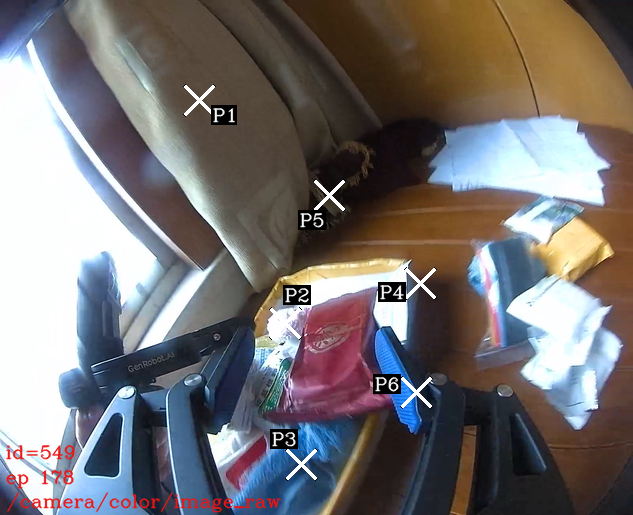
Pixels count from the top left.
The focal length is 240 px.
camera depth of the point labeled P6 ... 2.7 inches
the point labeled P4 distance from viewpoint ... 9.5 inches
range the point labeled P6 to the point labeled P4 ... 7.6 inches
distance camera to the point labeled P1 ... 9.3 inches
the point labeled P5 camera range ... 16.5 inches
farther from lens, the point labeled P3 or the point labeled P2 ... the point labeled P2
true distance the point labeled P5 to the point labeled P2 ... 9.8 inches
